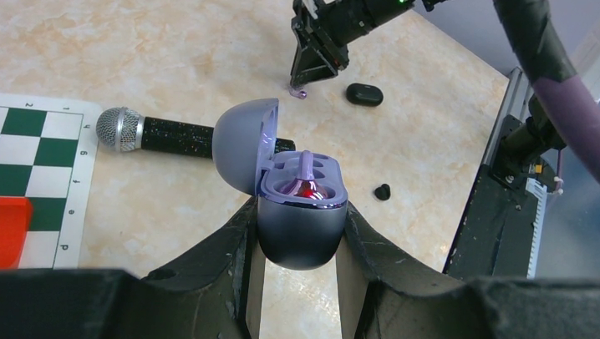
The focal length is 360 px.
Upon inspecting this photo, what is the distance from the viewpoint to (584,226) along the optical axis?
64.0 centimetres

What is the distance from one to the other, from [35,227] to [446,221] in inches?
20.35

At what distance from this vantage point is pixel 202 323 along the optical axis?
0.052 m

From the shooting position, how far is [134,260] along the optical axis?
0.370 m

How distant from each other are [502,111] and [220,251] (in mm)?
813

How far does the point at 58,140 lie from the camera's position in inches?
15.92

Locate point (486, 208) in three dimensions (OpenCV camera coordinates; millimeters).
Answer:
(302, 63, 583)

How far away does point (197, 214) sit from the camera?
41.8cm

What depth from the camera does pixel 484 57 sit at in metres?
0.901

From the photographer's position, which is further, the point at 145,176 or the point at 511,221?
the point at 511,221

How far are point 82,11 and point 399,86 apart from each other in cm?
53.6

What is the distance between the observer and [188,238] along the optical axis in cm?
40.1

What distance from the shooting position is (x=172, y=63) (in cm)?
51.9

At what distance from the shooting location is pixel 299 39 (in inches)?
18.60

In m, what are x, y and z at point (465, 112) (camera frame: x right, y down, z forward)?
(0.327, -0.113, 0.708)

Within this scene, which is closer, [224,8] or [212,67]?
[212,67]

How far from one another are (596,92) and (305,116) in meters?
0.424

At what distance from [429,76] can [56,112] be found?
2.112 ft

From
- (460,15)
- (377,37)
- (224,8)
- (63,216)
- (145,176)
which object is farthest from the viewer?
(460,15)

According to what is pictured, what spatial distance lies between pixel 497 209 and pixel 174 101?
52.5cm

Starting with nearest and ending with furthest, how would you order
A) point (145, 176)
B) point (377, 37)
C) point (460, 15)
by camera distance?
point (145, 176) < point (377, 37) < point (460, 15)

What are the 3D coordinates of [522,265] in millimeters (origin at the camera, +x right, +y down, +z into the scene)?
(334, 144, 541)

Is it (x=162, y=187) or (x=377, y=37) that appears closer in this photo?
(x=162, y=187)
